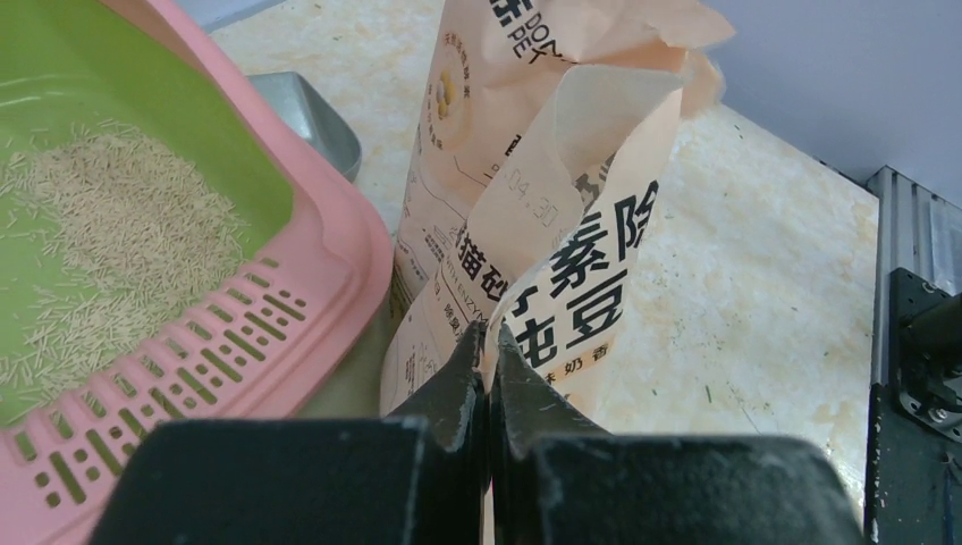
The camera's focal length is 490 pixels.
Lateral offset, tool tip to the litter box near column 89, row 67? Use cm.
30.7 cm to the left.
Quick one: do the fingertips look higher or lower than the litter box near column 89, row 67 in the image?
Lower.
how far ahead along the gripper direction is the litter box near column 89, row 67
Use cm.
27.7 cm.
